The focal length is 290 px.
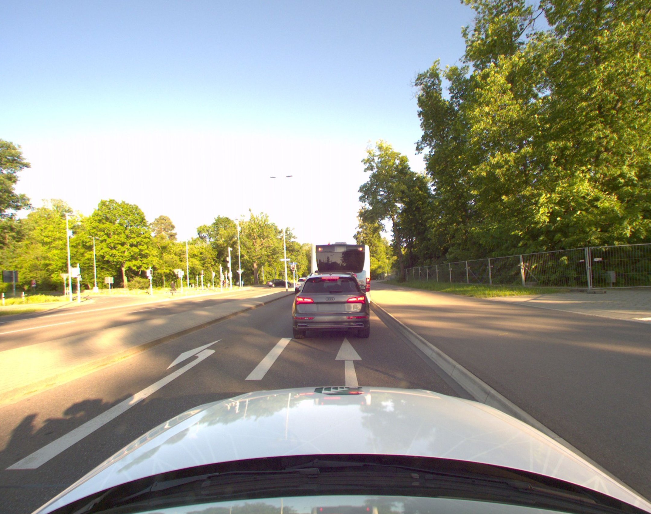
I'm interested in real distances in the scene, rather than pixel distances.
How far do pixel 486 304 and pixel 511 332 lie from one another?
17.5ft

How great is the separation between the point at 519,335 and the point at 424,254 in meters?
34.0

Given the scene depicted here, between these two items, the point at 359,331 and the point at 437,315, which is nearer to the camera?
the point at 359,331

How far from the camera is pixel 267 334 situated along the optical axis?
25.9ft

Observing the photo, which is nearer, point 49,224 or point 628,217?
point 628,217

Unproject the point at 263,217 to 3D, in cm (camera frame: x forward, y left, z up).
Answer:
(6949, 1419, 881)

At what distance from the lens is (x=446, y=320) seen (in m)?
8.03

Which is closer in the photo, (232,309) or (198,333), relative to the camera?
(198,333)

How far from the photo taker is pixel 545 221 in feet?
52.5

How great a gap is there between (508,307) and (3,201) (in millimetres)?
41091

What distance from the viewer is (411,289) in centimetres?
2441

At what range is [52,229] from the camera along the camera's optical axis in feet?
238

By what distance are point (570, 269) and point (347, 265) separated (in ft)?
39.5

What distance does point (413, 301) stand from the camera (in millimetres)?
13754

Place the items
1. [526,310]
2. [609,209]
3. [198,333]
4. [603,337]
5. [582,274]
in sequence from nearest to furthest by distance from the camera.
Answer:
[603,337] < [198,333] < [526,310] < [609,209] < [582,274]

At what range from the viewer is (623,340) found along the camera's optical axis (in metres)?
4.84

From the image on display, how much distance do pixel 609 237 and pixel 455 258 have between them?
575 inches

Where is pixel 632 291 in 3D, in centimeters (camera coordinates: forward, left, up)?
(1155, -1253, -142)

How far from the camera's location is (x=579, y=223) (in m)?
14.5

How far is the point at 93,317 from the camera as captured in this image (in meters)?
12.9

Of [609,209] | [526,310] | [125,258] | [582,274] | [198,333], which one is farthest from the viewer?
[125,258]

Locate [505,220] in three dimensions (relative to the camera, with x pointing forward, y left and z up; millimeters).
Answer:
(20225, -12526, 2475)

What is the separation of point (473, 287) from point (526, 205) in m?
6.39
